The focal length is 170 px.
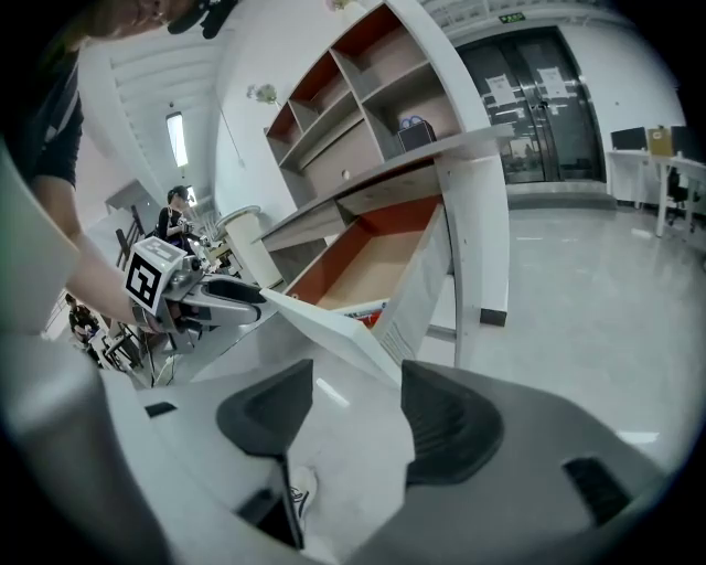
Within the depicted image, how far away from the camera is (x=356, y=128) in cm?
51.0

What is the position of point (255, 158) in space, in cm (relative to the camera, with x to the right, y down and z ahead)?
(-84.8, -106.0, 114.5)

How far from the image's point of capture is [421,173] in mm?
185

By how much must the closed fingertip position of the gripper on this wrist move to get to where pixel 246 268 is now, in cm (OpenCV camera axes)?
(-122.0, -18.2, 163.5)

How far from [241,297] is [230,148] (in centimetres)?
227.2

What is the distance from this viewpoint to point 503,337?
0.535 metres

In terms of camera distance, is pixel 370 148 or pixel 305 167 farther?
pixel 305 167

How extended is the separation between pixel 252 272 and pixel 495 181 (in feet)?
5.398

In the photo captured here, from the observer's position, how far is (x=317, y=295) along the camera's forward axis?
0.276 m

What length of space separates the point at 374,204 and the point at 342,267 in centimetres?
12.6

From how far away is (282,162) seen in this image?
71.0 cm

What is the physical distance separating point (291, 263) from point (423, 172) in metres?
0.761

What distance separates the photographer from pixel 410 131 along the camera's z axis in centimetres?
32.4

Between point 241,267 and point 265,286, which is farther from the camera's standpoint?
point 241,267

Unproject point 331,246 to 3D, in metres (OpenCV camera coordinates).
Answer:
(-0.037, -0.059, 0.290)

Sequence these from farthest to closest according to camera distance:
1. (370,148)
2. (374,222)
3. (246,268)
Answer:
(246,268)
(370,148)
(374,222)

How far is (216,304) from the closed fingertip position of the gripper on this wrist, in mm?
167

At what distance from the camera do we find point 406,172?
19.5 centimetres

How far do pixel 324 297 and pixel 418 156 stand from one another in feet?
0.786

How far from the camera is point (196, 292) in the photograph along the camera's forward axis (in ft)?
0.557

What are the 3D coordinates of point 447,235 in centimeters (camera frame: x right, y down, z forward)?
(13.2, -6.2, 21.2)

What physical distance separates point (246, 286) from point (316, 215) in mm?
210

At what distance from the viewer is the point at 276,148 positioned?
709mm

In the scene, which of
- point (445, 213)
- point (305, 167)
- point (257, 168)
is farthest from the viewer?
point (257, 168)

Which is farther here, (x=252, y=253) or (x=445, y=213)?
(x=252, y=253)

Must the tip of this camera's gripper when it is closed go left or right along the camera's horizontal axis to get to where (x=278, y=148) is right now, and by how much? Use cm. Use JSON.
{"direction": "left", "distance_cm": 38.9}
